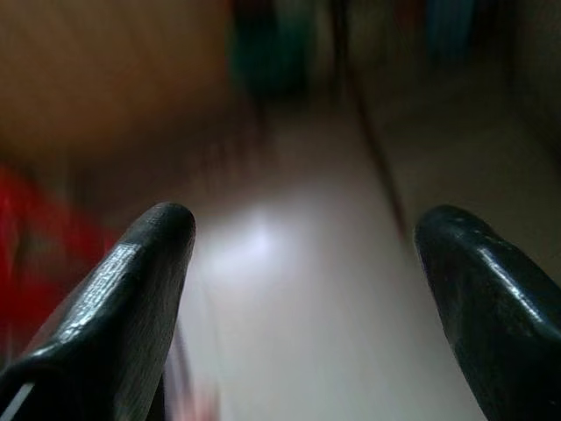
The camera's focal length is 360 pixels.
The z-distance from the camera to point 286,288 is 33 inches.
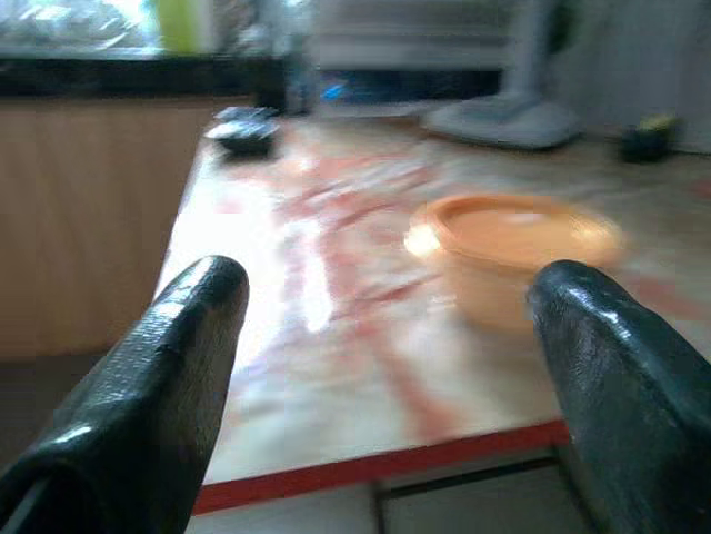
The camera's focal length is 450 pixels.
The z-distance from the camera to point 333,303 is 12 inches.
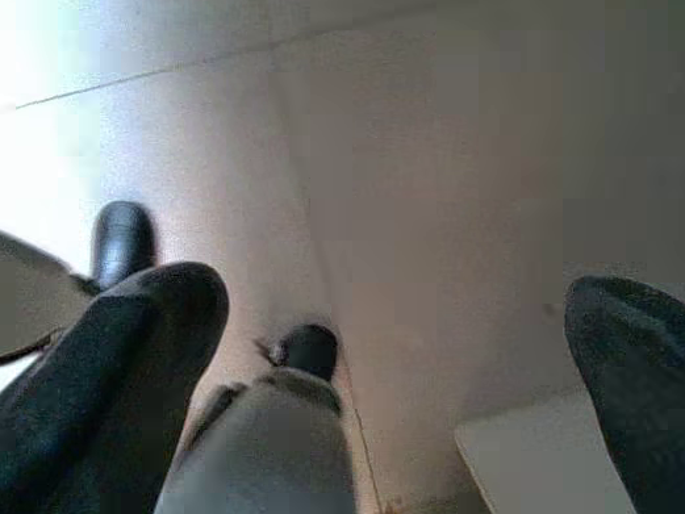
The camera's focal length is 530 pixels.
The z-distance from the camera to point 15,25 is 24 inches.
